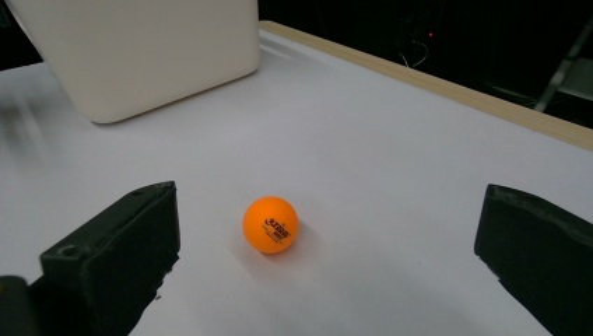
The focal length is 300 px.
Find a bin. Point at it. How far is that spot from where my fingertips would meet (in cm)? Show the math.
Where the fingertips would meet: pixel (319, 191), depth ≈ 11.2 cm
Bin: pixel (140, 49), depth ≈ 31.8 cm
Ahead = object depth - fingertip depth = 31.8 - 11.2 = 20.6 cm
Right of the fingertips ≈ -17.2 cm
Down from the fingertips ≈ -13.4 cm
Total distance = sqrt(ahead^2 + right^2 + down^2) = sqrt(20.6^2 + (-17.2)^2 + (-13.4)^2) = 30.0 cm
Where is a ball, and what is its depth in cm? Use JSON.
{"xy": [270, 224], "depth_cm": 19.7}
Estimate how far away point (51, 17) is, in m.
0.260
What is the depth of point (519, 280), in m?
0.071
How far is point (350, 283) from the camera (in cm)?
20.2
